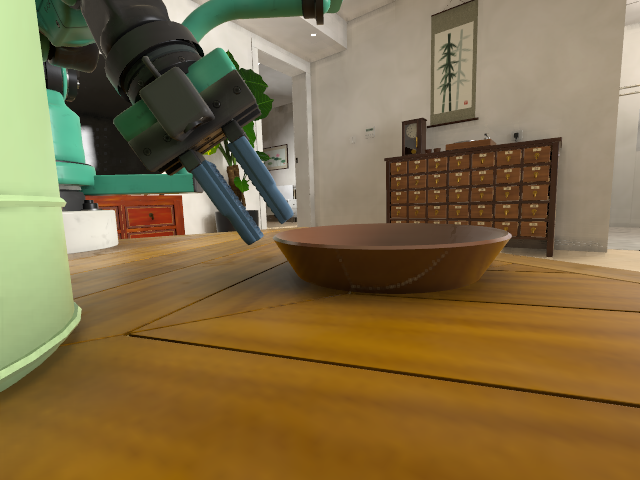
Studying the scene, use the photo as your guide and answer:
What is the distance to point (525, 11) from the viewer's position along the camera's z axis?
8.670 feet

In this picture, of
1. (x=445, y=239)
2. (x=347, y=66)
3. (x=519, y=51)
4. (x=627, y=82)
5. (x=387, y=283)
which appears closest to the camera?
(x=387, y=283)

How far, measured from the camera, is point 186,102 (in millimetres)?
166

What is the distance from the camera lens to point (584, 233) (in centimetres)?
257.4

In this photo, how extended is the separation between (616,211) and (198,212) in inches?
210.99

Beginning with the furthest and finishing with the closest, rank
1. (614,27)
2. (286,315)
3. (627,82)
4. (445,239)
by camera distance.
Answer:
(627,82) → (614,27) → (445,239) → (286,315)

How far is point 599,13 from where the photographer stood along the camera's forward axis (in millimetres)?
2376

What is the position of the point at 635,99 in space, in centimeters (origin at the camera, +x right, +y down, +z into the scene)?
(408.3, -181.8, 406.1)

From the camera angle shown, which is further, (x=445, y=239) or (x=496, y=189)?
(x=496, y=189)

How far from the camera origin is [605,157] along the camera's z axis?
8.026 feet

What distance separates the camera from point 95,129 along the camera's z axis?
201.7 cm

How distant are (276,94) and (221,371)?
7618 mm

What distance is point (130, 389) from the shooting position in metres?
0.08

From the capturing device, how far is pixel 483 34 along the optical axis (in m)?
2.84

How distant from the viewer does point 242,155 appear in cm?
19.5

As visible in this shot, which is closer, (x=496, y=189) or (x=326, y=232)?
(x=326, y=232)

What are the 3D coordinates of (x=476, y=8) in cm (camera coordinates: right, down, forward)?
(142.1, -210.3, 285.0)

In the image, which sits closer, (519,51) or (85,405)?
(85,405)

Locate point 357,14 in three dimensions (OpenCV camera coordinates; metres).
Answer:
(0.419, -2.521, 3.509)

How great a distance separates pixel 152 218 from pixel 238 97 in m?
2.24

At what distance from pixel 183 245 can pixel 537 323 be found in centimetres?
36.5

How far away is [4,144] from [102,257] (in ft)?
0.86

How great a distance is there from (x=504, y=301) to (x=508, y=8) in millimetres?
3619
